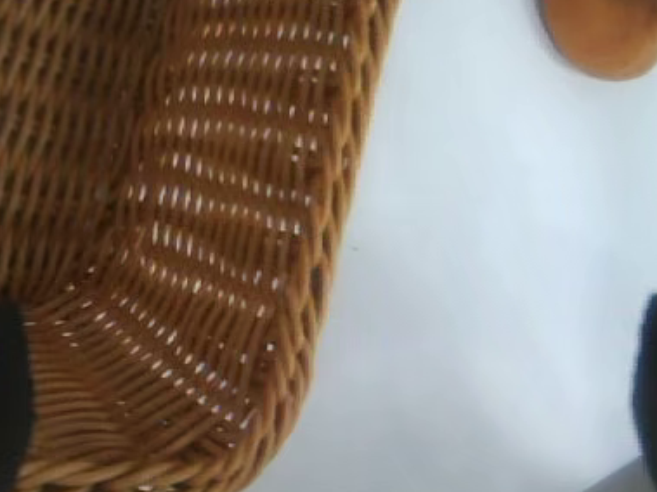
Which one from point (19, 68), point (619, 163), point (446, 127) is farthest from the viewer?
point (619, 163)

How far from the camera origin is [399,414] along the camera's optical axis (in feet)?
1.36

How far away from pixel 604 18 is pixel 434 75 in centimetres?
9.0

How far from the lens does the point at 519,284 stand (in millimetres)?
454

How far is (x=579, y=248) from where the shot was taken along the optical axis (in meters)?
0.48

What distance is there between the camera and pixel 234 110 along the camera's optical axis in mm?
274

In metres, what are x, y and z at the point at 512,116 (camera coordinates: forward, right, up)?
(0.431, 0.089, 0.063)

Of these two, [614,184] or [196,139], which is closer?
[196,139]

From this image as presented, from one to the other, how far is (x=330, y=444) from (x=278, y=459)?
0.03 meters

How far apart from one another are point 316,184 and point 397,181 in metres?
0.15

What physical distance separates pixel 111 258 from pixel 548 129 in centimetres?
24.5

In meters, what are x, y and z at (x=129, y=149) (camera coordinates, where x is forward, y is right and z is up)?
(0.296, -0.066, 0.032)

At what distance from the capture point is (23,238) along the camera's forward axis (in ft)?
0.92

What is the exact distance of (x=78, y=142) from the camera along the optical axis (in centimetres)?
28.5

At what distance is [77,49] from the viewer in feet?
0.92

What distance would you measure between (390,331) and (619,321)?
0.566 feet

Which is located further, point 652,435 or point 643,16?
point 643,16

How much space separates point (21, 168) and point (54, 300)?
0.142 feet

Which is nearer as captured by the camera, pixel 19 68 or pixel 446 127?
pixel 19 68

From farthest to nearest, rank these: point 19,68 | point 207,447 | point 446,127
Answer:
point 446,127 → point 19,68 → point 207,447

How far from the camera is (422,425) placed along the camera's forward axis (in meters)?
0.43

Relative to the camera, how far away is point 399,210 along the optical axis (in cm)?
39.6

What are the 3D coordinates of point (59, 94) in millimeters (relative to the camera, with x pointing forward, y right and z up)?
(279, -84, 47)
